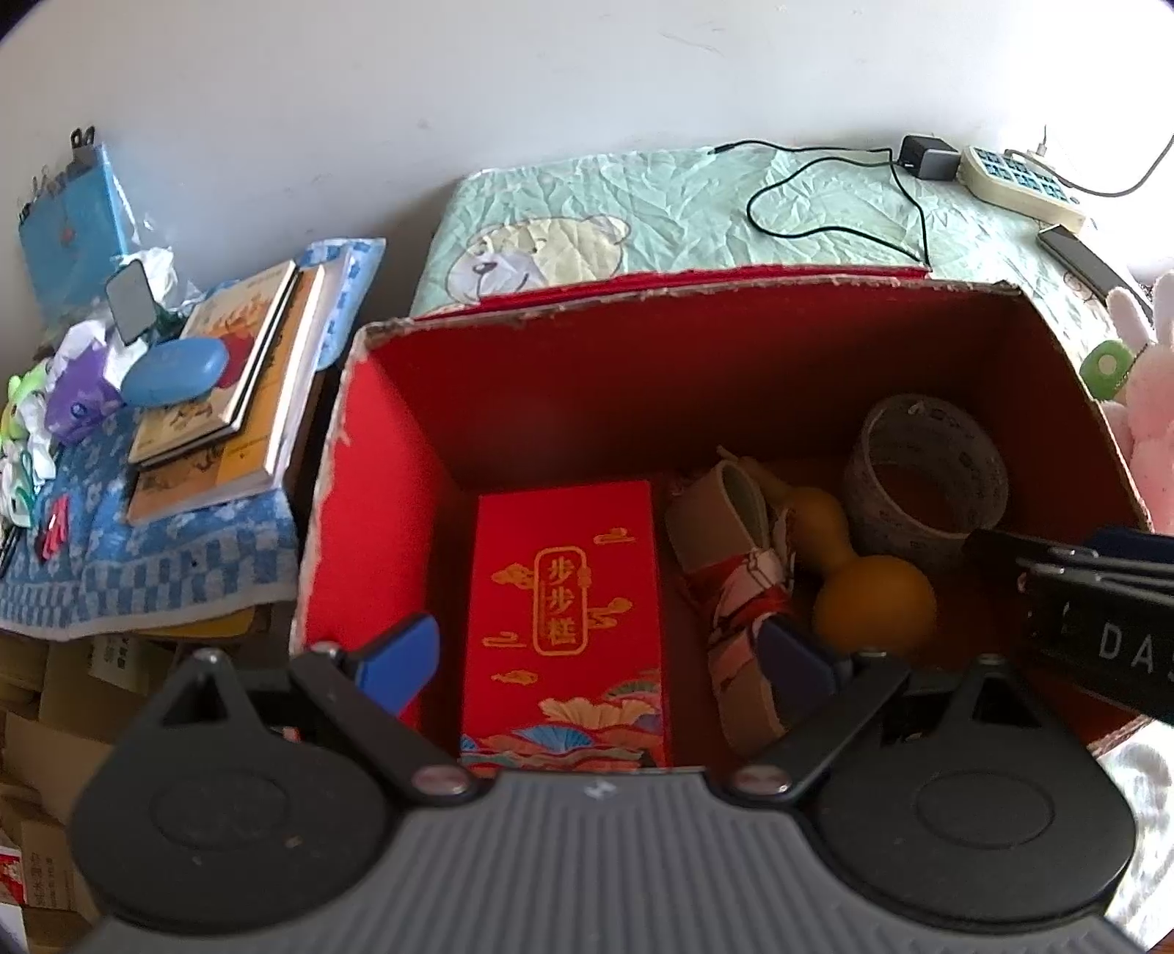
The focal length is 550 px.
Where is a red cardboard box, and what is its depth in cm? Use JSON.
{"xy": [564, 614], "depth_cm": 22.1}
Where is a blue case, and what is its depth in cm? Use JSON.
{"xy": [181, 369], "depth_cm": 34.3}
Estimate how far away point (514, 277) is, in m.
0.409
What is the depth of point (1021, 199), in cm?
40.7
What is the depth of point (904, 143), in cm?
44.7
